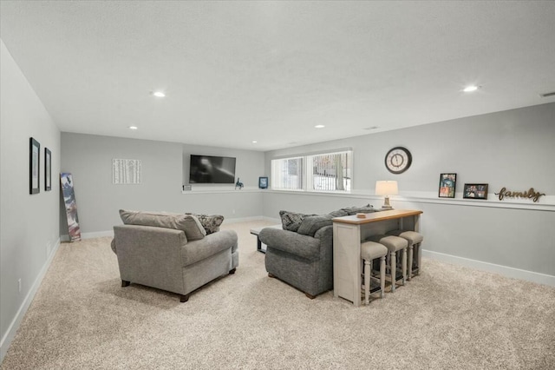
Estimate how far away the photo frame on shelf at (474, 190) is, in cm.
389.1
